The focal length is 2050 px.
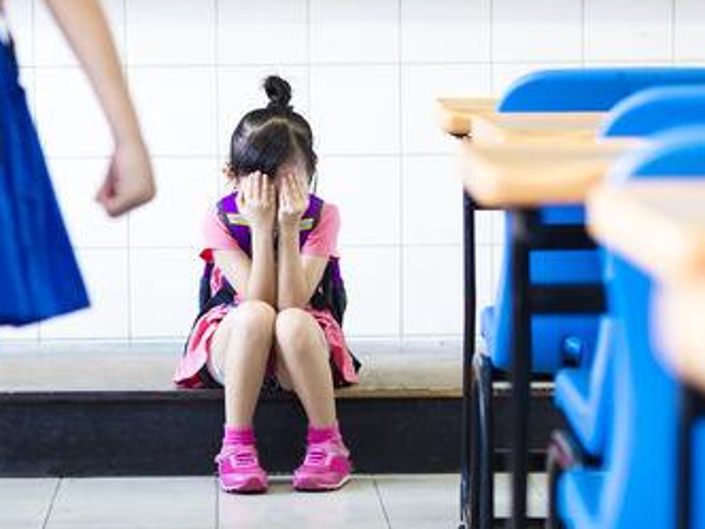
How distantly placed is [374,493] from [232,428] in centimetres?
33

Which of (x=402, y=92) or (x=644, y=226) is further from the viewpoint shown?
(x=402, y=92)

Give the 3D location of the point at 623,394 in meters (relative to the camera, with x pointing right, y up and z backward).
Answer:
(0.26, -0.12, -1.95)

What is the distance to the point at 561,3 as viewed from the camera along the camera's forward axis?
5153mm

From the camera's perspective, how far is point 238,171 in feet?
14.4

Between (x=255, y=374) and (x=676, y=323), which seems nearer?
(x=676, y=323)

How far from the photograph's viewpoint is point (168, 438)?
14.7ft

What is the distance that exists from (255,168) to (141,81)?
86 cm

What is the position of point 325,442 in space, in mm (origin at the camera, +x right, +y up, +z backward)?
(-56, -375, -4313)

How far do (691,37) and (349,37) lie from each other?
0.86 meters

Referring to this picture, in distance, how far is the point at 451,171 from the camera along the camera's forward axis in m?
5.17

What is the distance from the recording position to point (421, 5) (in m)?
5.13

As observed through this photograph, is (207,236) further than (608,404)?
Yes

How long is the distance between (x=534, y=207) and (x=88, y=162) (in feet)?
9.87

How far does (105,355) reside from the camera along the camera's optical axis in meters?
5.01

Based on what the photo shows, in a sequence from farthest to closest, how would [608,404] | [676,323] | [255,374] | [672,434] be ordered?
[255,374]
[608,404]
[672,434]
[676,323]

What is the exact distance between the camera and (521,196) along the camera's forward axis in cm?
208

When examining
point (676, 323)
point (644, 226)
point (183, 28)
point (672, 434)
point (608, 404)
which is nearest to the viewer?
point (676, 323)

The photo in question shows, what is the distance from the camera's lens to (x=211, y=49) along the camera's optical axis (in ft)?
16.8

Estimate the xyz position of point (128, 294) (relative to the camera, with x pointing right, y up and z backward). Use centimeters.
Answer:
(-56, -7, -515)

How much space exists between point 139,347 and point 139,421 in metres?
0.71

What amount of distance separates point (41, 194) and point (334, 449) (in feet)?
6.62

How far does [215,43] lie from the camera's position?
16.8ft
